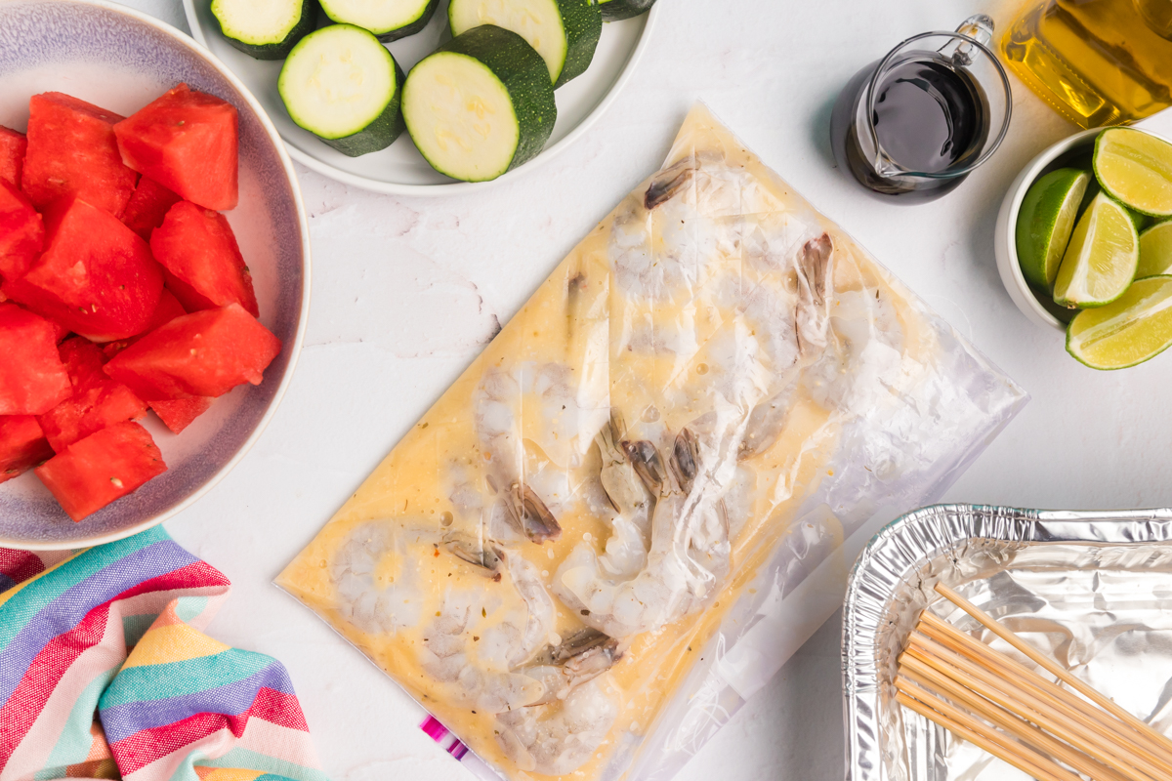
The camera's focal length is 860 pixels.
**How far is the zucchini slice with seeds at <480, 104> from the point at <468, 535>? Use m. No need to be exact. Answer in a sentence.**
Measured point to point, the zucchini slice with seeds at <480, 104> and the point at <468, 535> are 0.18 meters apart.

**Depth of the zucchini slice with seeds at <480, 104> from the viewer? Use m. No need to be exact. Answer in a sentence.**
The distance between the camera and the zucchini slice with seeds at <480, 104> comes out to 0.33 meters.

**Out of the lime wedge at <1048, 223> and the watermelon chunk at <197, 355>, which is closer in? Answer in a sentence.**
When the lime wedge at <1048, 223> and the watermelon chunk at <197, 355> are compared by distance to the camera, the closer is the watermelon chunk.

